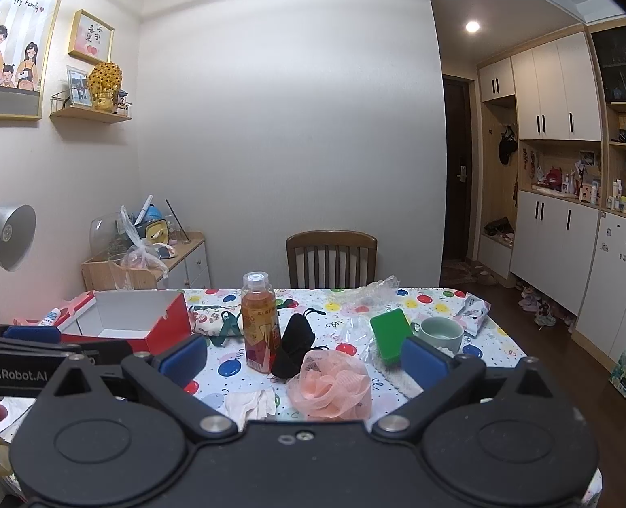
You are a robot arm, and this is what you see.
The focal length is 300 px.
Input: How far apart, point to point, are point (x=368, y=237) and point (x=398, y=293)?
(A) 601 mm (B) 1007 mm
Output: (A) 601 mm
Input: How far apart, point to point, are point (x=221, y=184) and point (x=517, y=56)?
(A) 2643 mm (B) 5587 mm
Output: (A) 2643 mm
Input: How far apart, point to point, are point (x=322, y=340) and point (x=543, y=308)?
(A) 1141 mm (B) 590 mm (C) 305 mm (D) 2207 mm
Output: (D) 2207 mm
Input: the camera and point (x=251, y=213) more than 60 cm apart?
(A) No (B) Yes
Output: (B) Yes
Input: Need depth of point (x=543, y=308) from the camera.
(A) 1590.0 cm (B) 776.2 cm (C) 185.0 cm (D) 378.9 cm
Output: (C) 185.0 cm
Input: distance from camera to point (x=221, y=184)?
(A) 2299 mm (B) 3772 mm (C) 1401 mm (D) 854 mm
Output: (C) 1401 mm
